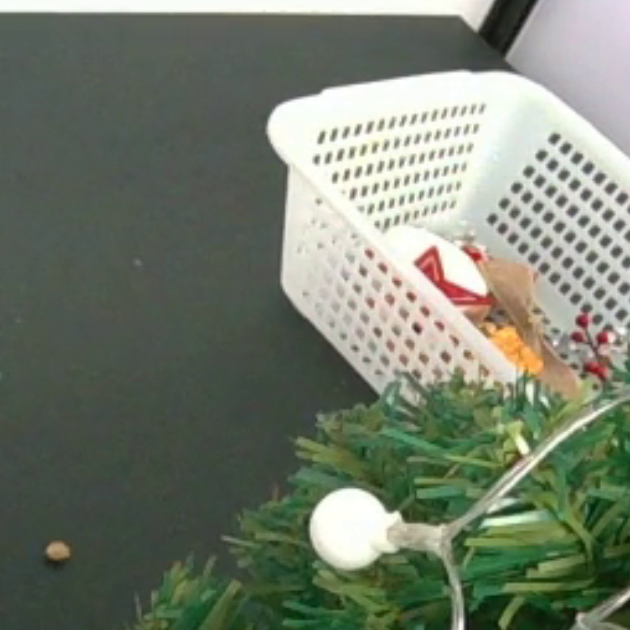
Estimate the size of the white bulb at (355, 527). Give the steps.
True size ≈ 1.5 cm
Opposite edges: (355, 489), (355, 569)
Size in the image = 569 - 489 = 80 px
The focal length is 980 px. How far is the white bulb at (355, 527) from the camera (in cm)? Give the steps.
Depth = focal length · true size / size in the image = 980 · 1.5 / 80 = 18.4 cm
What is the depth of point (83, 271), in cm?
51.6
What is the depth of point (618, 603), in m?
0.17
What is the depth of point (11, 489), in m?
0.42
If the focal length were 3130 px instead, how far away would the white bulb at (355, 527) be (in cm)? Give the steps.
Depth = focal length · true size / size in the image = 3130 · 1.5 / 80 = 58.7 cm
